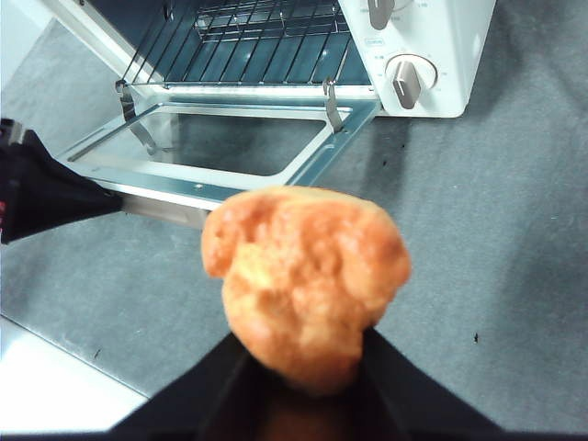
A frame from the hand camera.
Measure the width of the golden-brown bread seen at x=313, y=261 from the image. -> 43 millimeters
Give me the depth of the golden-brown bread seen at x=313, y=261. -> 85 millimeters
